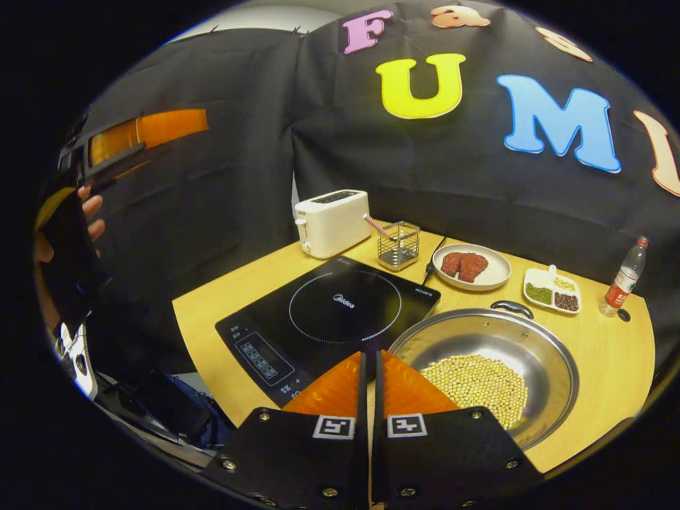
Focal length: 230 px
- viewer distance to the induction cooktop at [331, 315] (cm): 34.9
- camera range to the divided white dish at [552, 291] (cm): 34.5
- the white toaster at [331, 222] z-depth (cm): 59.5
